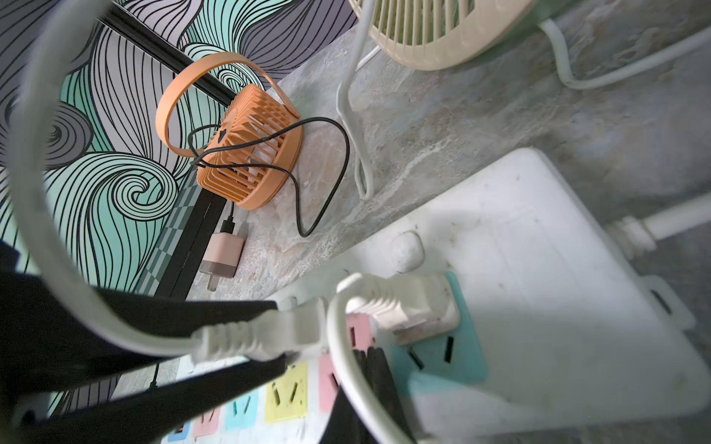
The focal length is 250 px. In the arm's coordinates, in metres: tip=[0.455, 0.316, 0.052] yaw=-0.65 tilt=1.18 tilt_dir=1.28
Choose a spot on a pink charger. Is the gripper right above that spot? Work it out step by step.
Pink charger: at (223, 254)
Spot straight below the gripper: (418, 369)
Offset right in the picture ≈ -0.227 m
Offset up in the picture ≈ 0.117 m
Picture right, in the arm's axes = (cos(yaw), sin(yaw)) = (cos(-0.65), sin(-0.65)) = (0.796, -0.605)
Picture up, in the arm's axes = (-sin(yaw), cos(yaw)) = (0.605, 0.796)
Move = offset right × picture right + offset up × picture up = -0.227 × (0.796, -0.605) + 0.117 × (0.605, 0.796) = (-0.110, 0.230) m
Goal = tip + move = (0.455, 0.316) + (-0.110, 0.230) = (0.345, 0.546) m
Length of the move = √((-0.110)² + 0.230²) = 0.255 m
Lined up (within 0.02 m)? 0.255 ≥ 0.02, so no
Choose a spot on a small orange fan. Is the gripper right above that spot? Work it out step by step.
Small orange fan: at (251, 152)
Spot straight below the gripper: (418, 369)
Offset right in the picture ≈ -0.151 m
Offset up in the picture ≈ 0.198 m
Picture right, in the arm's axes = (cos(yaw), sin(yaw)) = (cos(-0.65), sin(-0.65)) = (0.796, -0.605)
Picture up, in the arm's axes = (-sin(yaw), cos(yaw)) = (0.605, 0.796)
Move = offset right × picture right + offset up × picture up = -0.151 × (0.796, -0.605) + 0.198 × (0.605, 0.796) = (0.000, 0.249) m
Goal = tip + move = (0.455, 0.316) + (0.000, 0.249) = (0.455, 0.565) m
Length of the move = √(0.000² + 0.249²) = 0.249 m
Lined up (within 0.02 m)? 0.249 ≥ 0.02, so no
